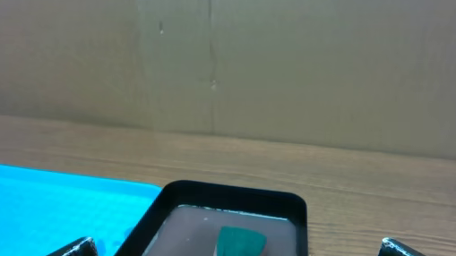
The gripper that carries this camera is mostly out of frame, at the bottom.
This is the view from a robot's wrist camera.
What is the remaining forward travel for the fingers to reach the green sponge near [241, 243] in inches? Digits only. 6.7
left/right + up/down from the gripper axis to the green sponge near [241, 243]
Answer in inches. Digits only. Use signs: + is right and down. +0.2, +6.0
